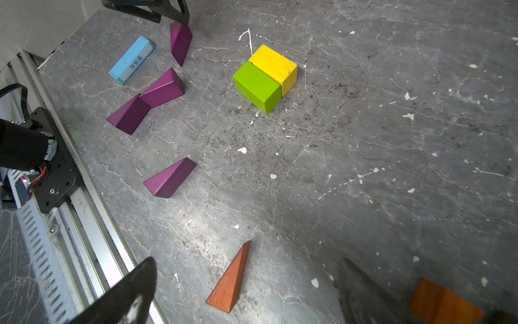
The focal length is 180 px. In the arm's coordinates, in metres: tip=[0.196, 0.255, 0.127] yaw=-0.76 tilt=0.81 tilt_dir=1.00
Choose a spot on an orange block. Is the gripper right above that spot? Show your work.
Orange block: at (443, 306)
Going straight down, the gripper lands at: (271, 245)
Offset right in the picture ≈ 0.134 m
Offset up in the picture ≈ -0.034 m
Picture right, in the arm's axes = (cos(yaw), sin(yaw)) = (cos(-0.76), sin(-0.76)) = (0.725, -0.689)
Picture up, in the arm's axes = (-sin(yaw), cos(yaw)) = (0.689, 0.725)
Move = offset right × picture right + offset up × picture up = 0.134 × (0.725, -0.689) + (-0.034) × (0.689, 0.725) = (0.074, -0.117) m
New position = tip + move = (0.196, 0.255) + (0.074, -0.117) = (0.270, 0.138) m
Length of the move = √(0.074² + (-0.117)²) = 0.138 m
Lined up (within 0.02 m)? 0.138 ≥ 0.02, so no
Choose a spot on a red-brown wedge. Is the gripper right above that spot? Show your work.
Red-brown wedge: at (231, 280)
Going straight down, the gripper lands at: (271, 245)
Offset right in the picture ≈ -0.036 m
Offset up in the picture ≈ -0.027 m
Picture right, in the arm's axes = (cos(yaw), sin(yaw)) = (cos(-0.76), sin(-0.76)) = (0.725, -0.689)
Picture up, in the arm's axes = (-sin(yaw), cos(yaw)) = (0.689, 0.725)
Move = offset right × picture right + offset up × picture up = -0.036 × (0.725, -0.689) + (-0.027) × (0.689, 0.725) = (-0.045, 0.005) m
New position = tip + move = (0.196, 0.255) + (-0.045, 0.005) = (0.151, 0.260) m
Length of the move = √((-0.045)² + 0.005²) = 0.045 m
Lined up (within 0.02 m)? 0.045 ≥ 0.02, so no
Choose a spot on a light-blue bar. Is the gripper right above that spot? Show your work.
Light-blue bar: at (131, 60)
Going straight down, the gripper lands at: (271, 245)
Offset right in the picture ≈ -0.229 m
Offset up in the picture ≈ 0.272 m
Picture right, in the arm's axes = (cos(yaw), sin(yaw)) = (cos(-0.76), sin(-0.76)) = (0.725, -0.689)
Picture up, in the arm's axes = (-sin(yaw), cos(yaw)) = (0.689, 0.725)
Move = offset right × picture right + offset up × picture up = -0.229 × (0.725, -0.689) + 0.272 × (0.689, 0.725) = (0.021, 0.355) m
New position = tip + move = (0.196, 0.255) + (0.021, 0.355) = (0.217, 0.610) m
Length of the move = √(0.021² + 0.355²) = 0.356 m
Lined up (within 0.02 m)? 0.356 ≥ 0.02, so no
